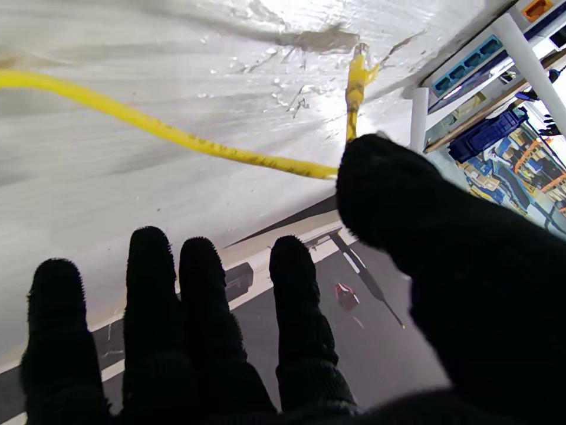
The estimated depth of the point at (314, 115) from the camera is 24.5 centimetres.
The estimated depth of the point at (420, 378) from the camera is 70.2 centimetres.
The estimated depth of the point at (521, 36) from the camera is 27.7 centimetres.
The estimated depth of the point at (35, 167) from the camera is 11.0 centimetres.
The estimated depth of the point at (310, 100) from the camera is 21.4 centimetres.
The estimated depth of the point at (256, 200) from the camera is 37.4 centimetres.
